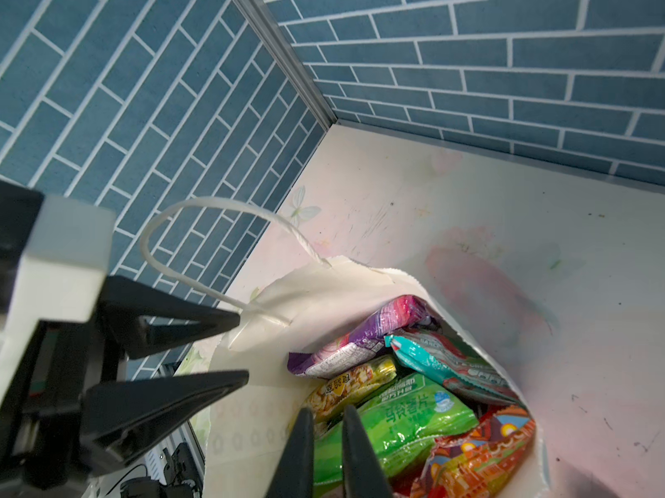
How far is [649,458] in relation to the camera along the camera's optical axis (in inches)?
10.57

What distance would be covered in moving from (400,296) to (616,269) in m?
0.28

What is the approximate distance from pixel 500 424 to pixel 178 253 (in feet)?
2.10

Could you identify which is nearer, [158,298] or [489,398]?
[158,298]

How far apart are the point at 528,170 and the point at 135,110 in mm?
640

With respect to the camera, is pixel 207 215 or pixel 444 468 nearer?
pixel 444 468

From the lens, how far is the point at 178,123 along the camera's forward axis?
53.0 centimetres

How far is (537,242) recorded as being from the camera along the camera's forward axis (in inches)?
15.25

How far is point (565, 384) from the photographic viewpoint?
0.32 meters

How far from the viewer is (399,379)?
0.867 ft

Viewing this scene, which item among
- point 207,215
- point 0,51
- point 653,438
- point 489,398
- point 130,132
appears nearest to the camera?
point 489,398

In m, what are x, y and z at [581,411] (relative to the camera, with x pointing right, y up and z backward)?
(0.267, -0.164, -0.303)

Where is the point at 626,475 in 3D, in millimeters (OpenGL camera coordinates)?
(284, -206, -271)

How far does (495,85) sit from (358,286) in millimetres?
331

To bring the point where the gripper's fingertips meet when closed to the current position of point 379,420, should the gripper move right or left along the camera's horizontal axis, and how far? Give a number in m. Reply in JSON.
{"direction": "right", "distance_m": 0.042}

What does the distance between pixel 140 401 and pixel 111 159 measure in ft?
1.67

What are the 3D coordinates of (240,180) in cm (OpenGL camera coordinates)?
(-21.7, 14.8, -65.9)

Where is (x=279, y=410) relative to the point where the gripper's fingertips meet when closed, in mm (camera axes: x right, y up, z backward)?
(-52, -106, -195)

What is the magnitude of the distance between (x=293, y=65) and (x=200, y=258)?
1.508 feet

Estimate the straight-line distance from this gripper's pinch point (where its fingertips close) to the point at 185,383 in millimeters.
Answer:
87

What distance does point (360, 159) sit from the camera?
0.61 m

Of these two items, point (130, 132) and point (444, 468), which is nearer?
point (444, 468)

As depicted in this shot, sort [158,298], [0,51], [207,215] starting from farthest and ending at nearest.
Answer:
[207,215] → [0,51] → [158,298]

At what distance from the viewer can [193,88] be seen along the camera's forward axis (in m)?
0.53

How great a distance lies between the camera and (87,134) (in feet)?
1.47

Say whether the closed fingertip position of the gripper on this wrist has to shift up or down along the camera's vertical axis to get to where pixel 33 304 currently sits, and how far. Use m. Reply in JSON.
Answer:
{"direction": "up", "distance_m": 0.038}

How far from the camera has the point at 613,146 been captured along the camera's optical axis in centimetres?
35.8
